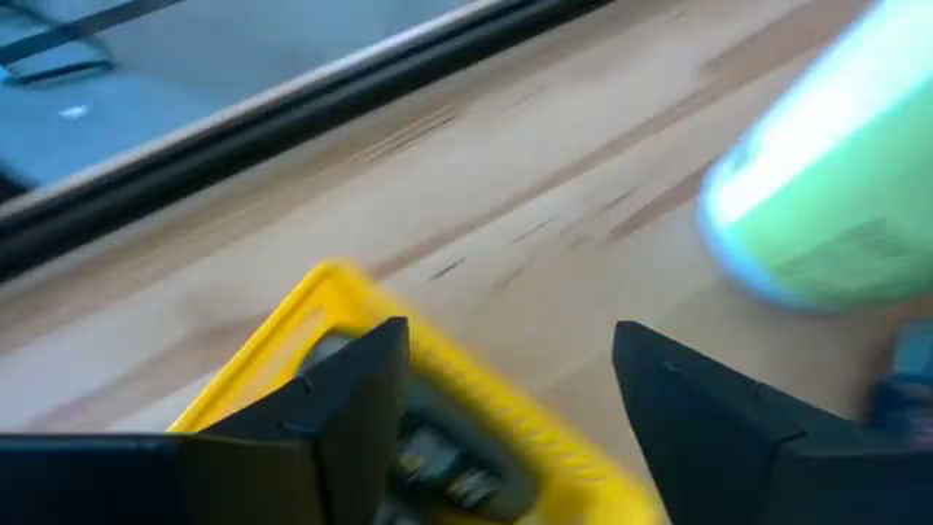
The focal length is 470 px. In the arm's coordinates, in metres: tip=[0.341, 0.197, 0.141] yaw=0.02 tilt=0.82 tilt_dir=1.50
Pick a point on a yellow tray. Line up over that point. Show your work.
Yellow tray: at (591, 495)
Where the gripper would land: (477, 409)
Offset right in the image ≈ 0.043 m
Offset up in the image ≈ -0.029 m
Image right, in the arm's axes = (cos(yaw), sin(yaw)) = (cos(0.02), sin(0.02)) = (1.000, 0.020)
Image up, in the arm's axes = (-sin(yaw), cos(yaw)) = (-0.020, 1.000)
Move = offset right * image right + offset up * image up = 0.043 * (1.000, 0.020) + (-0.029) * (-0.020, 1.000) = (0.044, -0.028) m
New position = tip + move = (0.341, 0.197) + (0.044, -0.028) = (0.385, 0.169) m
Length of the move = sqrt(0.044^2 + (-0.028)^2) = 0.052 m
Lined up to begin with (within 0.02 m)? 0.052 >= 0.02, so no
